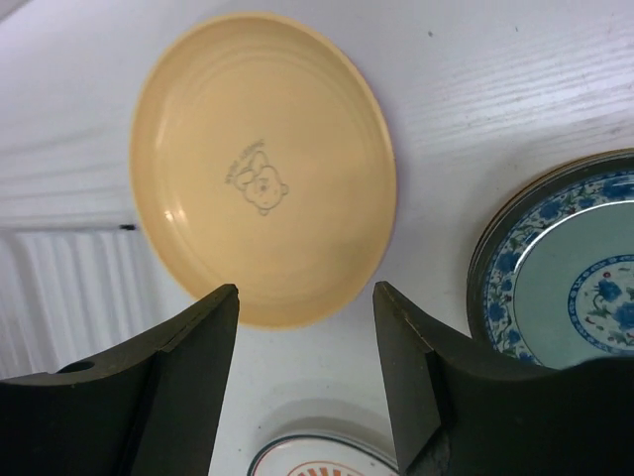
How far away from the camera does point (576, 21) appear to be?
0.616 ft

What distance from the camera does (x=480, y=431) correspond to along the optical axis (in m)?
0.056

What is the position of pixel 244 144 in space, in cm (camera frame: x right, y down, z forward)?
(-5.2, -6.7, 27.0)

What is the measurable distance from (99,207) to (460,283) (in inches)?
12.66

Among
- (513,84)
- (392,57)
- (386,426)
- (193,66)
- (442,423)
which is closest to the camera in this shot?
(442,423)

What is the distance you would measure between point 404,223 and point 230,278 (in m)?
0.136

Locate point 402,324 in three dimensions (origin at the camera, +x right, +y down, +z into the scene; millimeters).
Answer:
(21, 21, 99)

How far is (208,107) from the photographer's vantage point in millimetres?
274

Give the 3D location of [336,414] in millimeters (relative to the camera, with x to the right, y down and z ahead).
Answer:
(13, 134, 302)

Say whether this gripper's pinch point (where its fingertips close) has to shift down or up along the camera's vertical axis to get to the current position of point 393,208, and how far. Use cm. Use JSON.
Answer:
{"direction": "up", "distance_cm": 3.7}

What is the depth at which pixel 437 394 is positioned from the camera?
0.070 m

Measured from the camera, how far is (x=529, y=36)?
0.644ft

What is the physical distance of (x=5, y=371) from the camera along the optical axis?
1.711 ft

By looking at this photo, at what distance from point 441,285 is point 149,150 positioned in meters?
0.228

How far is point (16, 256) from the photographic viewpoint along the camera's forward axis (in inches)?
17.47

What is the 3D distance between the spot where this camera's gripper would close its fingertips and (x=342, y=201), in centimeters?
11.0

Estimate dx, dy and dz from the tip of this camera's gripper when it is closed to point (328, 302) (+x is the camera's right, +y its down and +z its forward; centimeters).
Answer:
(1.1, 2.0, 10.1)

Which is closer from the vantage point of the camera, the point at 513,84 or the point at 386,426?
the point at 513,84

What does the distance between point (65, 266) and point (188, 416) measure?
39.3 centimetres

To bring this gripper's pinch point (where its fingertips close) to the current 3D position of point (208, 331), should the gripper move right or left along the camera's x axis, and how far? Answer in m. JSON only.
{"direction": "left", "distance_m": 0.026}

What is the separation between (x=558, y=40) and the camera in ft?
0.630

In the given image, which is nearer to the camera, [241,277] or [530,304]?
[530,304]

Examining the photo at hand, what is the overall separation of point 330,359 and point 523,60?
22.6cm

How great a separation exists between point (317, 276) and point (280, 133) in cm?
9.8

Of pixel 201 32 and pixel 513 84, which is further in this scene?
pixel 201 32

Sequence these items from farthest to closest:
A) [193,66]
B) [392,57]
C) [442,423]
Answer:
1. [193,66]
2. [392,57]
3. [442,423]

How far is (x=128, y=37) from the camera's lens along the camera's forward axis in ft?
0.992
